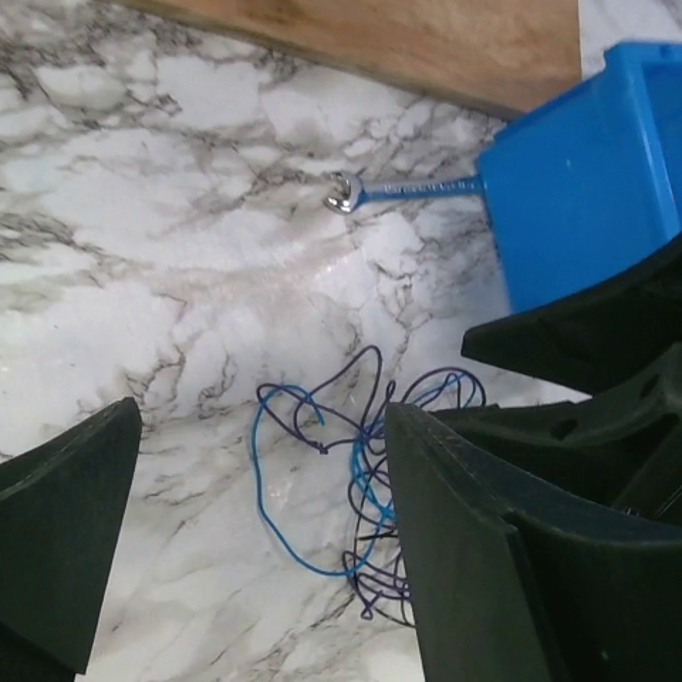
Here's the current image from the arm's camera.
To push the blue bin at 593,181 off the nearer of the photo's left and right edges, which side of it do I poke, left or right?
Left.
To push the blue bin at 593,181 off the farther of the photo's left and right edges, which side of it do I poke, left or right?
Right.
